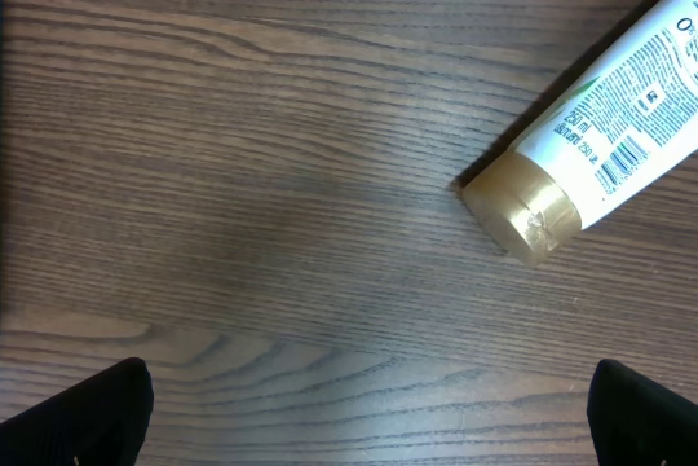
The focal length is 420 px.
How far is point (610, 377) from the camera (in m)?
0.082
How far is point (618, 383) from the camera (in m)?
0.079
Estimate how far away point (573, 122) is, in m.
0.172
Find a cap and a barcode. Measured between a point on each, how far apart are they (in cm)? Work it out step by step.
Cap: at (521, 206), depth ≈ 17.1 cm
Barcode: at (630, 155), depth ≈ 17.1 cm
Offset across the image ≈ 4.9 cm
Depth offset = 17.1 - 17.1 = 0.0 cm
Straight-line distance = √(offset across the image² + depth offset²) = √(4.9² + 0.0²) = 4.9 cm
